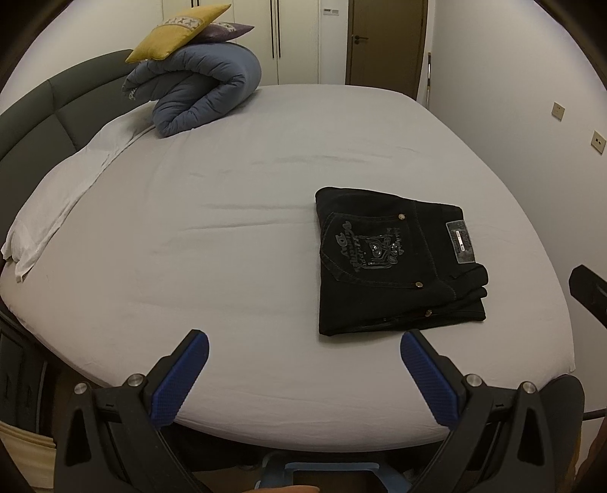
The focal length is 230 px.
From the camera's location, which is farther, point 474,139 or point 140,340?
point 474,139

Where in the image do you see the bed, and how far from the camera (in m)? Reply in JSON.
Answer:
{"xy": [227, 235], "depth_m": 0.402}

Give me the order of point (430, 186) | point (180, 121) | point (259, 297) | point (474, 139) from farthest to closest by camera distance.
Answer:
point (474, 139)
point (180, 121)
point (430, 186)
point (259, 297)

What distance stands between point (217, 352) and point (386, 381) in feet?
0.71

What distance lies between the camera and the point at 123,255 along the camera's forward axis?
36.7 centimetres

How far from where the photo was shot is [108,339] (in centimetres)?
27.1

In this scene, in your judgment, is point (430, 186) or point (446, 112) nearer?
point (430, 186)

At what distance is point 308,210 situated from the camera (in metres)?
0.45

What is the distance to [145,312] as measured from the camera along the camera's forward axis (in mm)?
305

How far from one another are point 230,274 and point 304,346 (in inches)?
6.30

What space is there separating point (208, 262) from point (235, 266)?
5.1 cm

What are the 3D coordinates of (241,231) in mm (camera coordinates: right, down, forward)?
(-110, -50, 408)

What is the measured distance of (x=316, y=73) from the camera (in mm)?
2012

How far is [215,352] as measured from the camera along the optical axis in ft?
0.89

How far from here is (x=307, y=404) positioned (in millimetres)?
234

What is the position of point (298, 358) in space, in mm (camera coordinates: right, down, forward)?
(-5, 123, 270)

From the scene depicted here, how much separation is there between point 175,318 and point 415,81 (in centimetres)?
319.5

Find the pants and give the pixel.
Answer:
[395,265]

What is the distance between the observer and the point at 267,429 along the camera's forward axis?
0.22 meters
